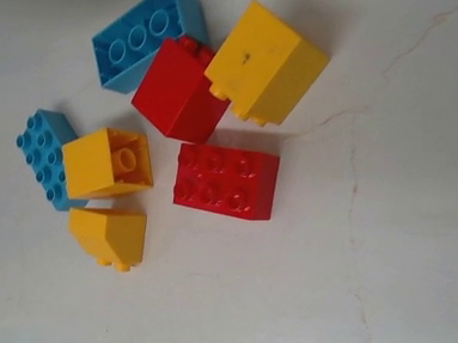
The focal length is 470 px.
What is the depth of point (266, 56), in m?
0.196
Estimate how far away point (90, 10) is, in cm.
30.4
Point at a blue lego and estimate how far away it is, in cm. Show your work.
Position in the image: (126, 48)
Edge pixels: (98, 70), (199, 4)
Span in pixels = √((199 − 98)² + (70 − 4)²) = 121 px
Physical span ≈ 6.8 cm
Distance from the camera = focal length × physical span / span in pixels = 470 × 6.8 / 121 = 26.4 cm
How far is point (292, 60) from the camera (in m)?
0.195
